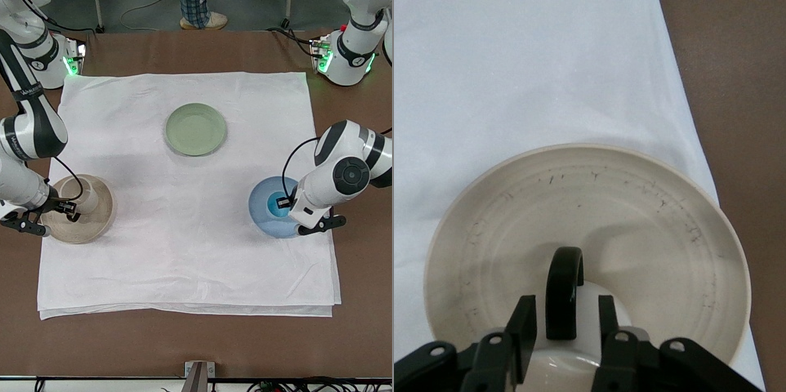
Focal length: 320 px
<question>Of the two, pixel (506, 309) and the dark handle at (564, 290), which is closest to the camera?</question>
<answer>The dark handle at (564, 290)</answer>
<question>Could you estimate how far the plate at (649, 221) is from the camera (inches)?</question>
<answer>9.0 inches</answer>
<question>Depth reading at pixel (489, 197) (inches)?</question>
<answer>8.8 inches</answer>
<question>Report the depth value at pixel (475, 371). Measure in inches.</question>
<answer>3.6 inches</answer>
<question>Camera distance of pixel (736, 123) (inches)?</question>
<answer>8.8 inches</answer>
